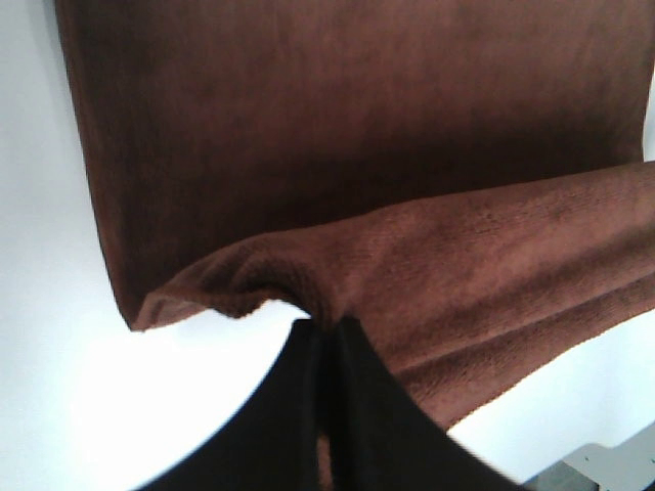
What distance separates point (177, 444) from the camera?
0.20 metres

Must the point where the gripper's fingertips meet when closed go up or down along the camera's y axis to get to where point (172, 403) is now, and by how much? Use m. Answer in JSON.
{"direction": "down", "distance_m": 0.039}

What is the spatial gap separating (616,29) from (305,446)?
30.3 centimetres

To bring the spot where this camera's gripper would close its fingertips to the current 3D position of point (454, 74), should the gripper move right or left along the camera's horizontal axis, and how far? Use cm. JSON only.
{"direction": "right", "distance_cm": 5.9}

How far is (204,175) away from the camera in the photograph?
18.1cm

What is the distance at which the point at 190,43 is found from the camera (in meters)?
0.17

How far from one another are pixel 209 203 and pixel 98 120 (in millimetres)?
45

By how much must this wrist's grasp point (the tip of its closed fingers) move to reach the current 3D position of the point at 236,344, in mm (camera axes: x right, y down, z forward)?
(-36, 18, 87)

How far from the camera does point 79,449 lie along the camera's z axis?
18.4 centimetres

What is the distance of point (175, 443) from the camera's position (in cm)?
20.3

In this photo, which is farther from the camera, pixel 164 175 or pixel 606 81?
pixel 606 81

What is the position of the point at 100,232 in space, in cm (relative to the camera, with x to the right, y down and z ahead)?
(-7.5, 0.3, 17.0)

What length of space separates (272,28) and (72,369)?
0.14m

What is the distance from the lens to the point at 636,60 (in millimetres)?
300

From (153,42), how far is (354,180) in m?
0.10

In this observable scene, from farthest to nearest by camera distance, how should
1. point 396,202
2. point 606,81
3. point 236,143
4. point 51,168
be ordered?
point 606,81 > point 396,202 > point 236,143 > point 51,168

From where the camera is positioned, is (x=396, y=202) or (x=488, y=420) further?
(x=488, y=420)

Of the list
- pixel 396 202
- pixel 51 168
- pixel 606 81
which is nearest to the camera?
pixel 51 168

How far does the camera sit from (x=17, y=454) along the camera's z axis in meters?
0.17

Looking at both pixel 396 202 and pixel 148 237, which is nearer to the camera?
pixel 148 237

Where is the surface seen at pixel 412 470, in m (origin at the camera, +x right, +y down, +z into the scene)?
(0.011, 0.031, 0.063)

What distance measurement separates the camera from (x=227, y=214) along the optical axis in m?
0.19

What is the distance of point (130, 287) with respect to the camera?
17.7 centimetres

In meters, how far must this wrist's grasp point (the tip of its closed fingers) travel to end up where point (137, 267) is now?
0.09

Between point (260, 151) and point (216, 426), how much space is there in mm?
115

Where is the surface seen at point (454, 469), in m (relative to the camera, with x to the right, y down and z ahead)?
(0.016, 0.031, 0.064)

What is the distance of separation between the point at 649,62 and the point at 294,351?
31.6cm
